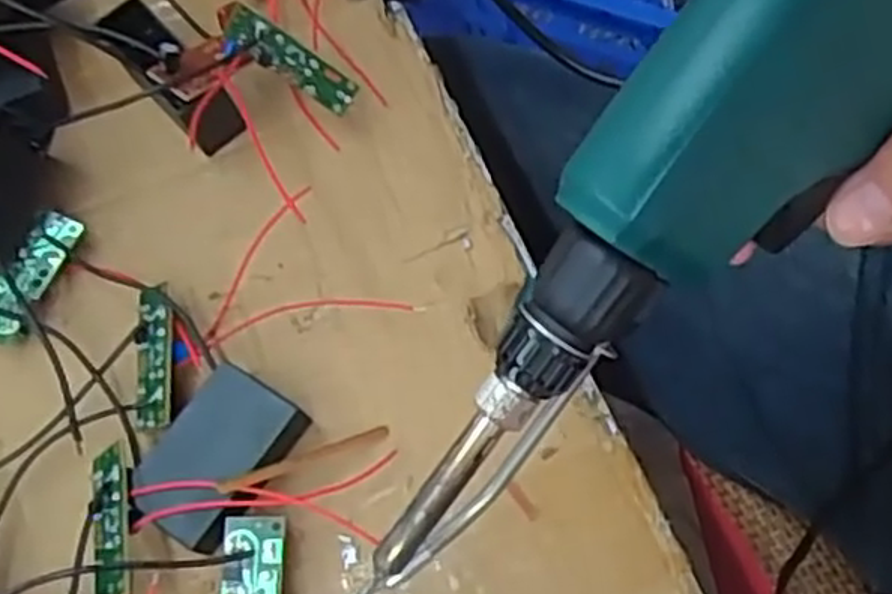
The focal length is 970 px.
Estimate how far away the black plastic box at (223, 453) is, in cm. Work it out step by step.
Edges: (271, 387), (160, 531)
True span: about 5.3 cm
Apparent span = sqrt((271 - 160)^2 + (531 - 387)^2) = 182 px
Depth = focal length * true span / apparent span = 970 * 5.3 / 182 = 28.2 cm
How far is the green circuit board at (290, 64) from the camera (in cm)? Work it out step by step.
Edges: (220, 19), (356, 97)
True span: about 5.0 cm
Apparent span = sqrt((356 - 220)^2 + (97 - 19)^2) = 157 px
Depth = focal length * true span / apparent span = 970 * 5.0 / 157 = 30.9 cm
